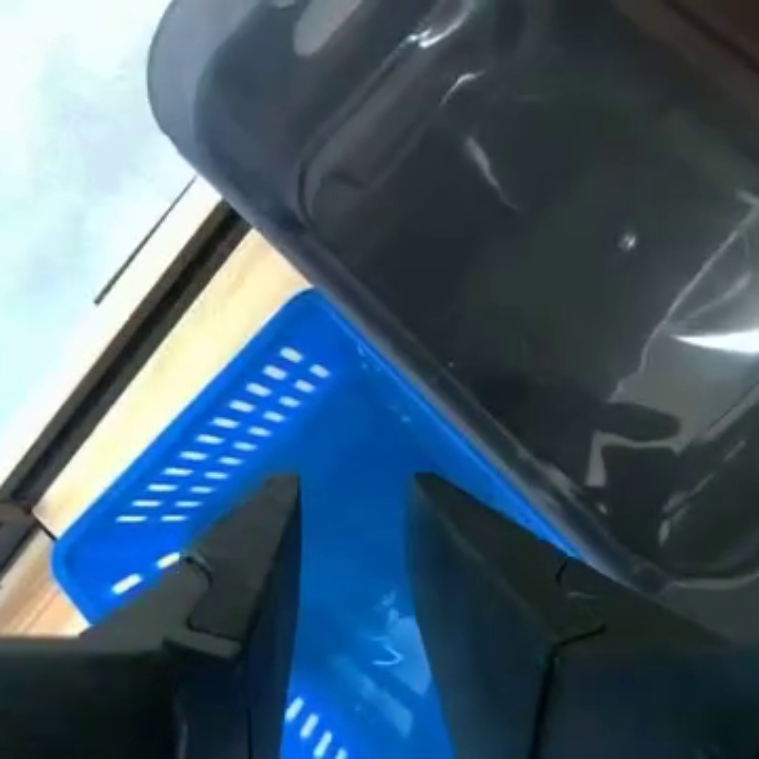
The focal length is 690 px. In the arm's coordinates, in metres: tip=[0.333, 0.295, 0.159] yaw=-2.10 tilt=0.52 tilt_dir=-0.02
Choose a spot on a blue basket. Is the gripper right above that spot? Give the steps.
Blue basket: at (308, 410)
Going straight down, the gripper lands at: (436, 477)
Gap right in the image ~ -0.041 m
Gap up in the image ~ 0.023 m
Image right, in the arm's axes = (cos(yaw), sin(yaw)) = (cos(-2.10), sin(-2.10)) = (-0.505, -0.863)
Image up, in the arm's axes = (-sin(yaw), cos(yaw)) = (0.863, -0.505)
Move = gap right * image right + gap up * image up = -0.041 * (-0.505, -0.863) + 0.023 * (0.863, -0.505) = (0.041, 0.024) m
Goal = tip + move = (0.333, 0.295) + (0.041, 0.024) = (0.374, 0.319) m
Distance to move = sqrt(0.041**2 + 0.024**2) = 0.048 m
Lined up (within 0.02 m)? 0.048 >= 0.02, so no
